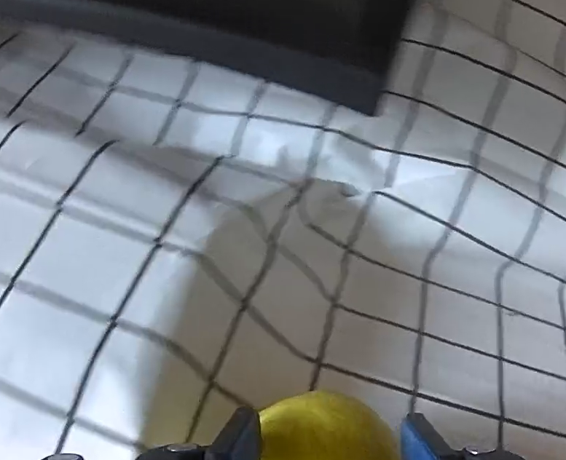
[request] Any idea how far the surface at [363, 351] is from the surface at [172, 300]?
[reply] 10.4 cm or so.
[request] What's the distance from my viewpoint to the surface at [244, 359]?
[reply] It's about 22.1 cm away.
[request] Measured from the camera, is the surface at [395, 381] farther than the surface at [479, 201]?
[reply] No.
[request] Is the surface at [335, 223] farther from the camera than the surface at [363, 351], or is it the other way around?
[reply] The surface at [335, 223], by depth.
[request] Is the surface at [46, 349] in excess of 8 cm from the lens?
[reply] Yes.
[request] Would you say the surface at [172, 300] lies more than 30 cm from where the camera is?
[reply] No.
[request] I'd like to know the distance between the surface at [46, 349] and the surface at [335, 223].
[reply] Around 17.4 cm, point to point.
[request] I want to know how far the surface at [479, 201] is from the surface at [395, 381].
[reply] About 12.4 cm apart.
